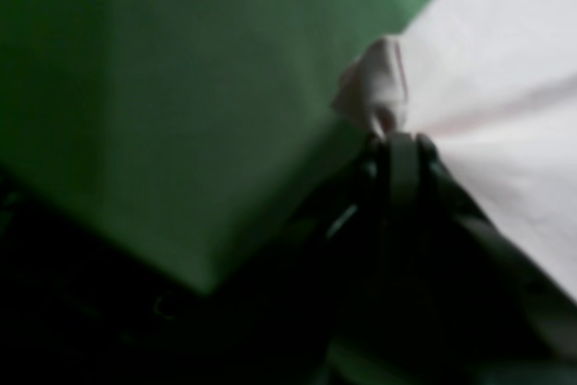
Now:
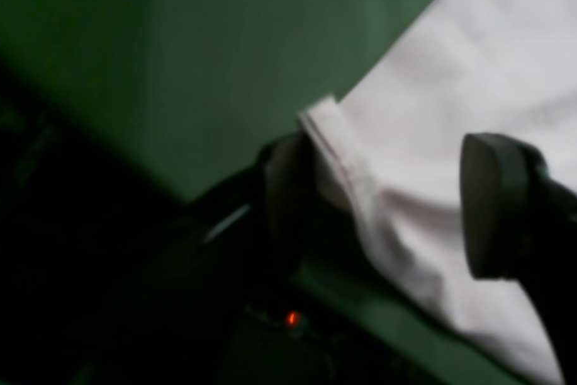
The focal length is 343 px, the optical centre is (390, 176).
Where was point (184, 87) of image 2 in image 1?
[138, 169]
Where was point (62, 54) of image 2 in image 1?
[27, 149]
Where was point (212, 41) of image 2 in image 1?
[163, 126]
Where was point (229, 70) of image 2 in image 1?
[179, 150]
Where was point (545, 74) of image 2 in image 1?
[467, 127]
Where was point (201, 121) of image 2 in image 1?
[154, 197]
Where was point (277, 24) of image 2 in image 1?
[222, 106]
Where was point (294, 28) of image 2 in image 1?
[237, 108]
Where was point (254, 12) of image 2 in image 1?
[201, 98]
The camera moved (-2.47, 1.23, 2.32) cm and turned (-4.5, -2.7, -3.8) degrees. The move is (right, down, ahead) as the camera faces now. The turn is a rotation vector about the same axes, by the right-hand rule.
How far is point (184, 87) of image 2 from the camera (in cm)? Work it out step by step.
Same point in image 1: (138, 169)
Lens distortion: small
Without the rotation = (138, 169) rotated by (4.5, 2.7, 3.8) degrees = (162, 127)
Parallax in y = 127 - 87 = 40 px
Pixels from centre = 127 - 176 = -49 px
Depth = (focal length * move down - pixels from centre * move ahead) / parallax = (343 * 1.23 - (-49) * 2.32) / 40 = (421.89 - (-113.68)) / 40 = 535.57 / 40 = 13.4 cm
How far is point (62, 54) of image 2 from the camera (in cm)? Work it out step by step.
Same point in image 1: (27, 149)
Lens distortion: too large to triangulate
Depth: about 12.5 cm
